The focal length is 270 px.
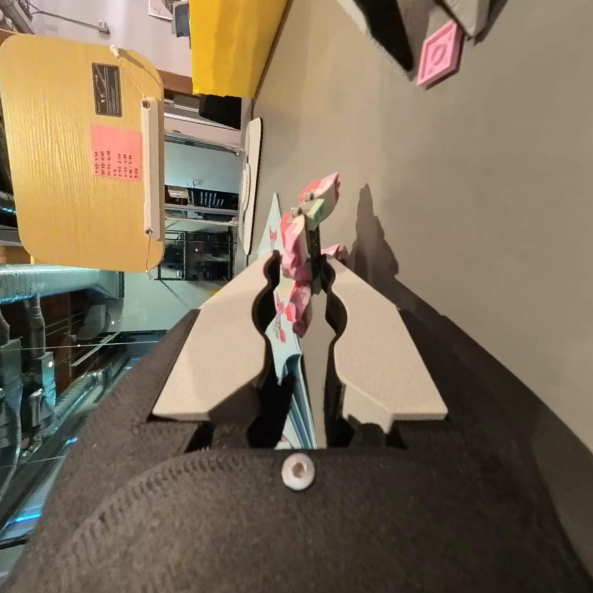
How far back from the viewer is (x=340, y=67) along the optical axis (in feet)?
0.589

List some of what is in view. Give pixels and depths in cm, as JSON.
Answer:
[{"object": "plate", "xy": [438, 57], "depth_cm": 9.8}, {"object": "wooden chair seat", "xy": [74, 152], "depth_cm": 43.7}, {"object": "grey table", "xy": [470, 240], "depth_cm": 9.3}, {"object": "yellow bin", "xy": [237, 21], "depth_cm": 31.3}]

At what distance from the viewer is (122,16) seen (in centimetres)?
372.8

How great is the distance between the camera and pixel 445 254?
0.338 feet

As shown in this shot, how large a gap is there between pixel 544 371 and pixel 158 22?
5887 millimetres

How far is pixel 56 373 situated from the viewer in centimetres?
461.1

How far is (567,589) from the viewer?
0.042 m

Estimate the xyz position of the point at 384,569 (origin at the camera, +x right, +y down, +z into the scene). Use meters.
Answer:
(0.013, 0.039, 0.041)

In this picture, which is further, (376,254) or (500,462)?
(376,254)

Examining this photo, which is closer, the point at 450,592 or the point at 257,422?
the point at 450,592

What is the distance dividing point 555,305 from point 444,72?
9.2cm

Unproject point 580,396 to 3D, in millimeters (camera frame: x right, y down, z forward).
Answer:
(70, 24, 67)

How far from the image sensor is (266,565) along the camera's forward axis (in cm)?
4.2

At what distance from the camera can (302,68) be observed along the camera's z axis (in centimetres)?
25.0

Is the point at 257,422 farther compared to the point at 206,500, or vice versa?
the point at 257,422

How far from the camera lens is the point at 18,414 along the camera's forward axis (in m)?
3.142

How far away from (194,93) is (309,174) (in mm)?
373

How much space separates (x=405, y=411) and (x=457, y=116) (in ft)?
0.343
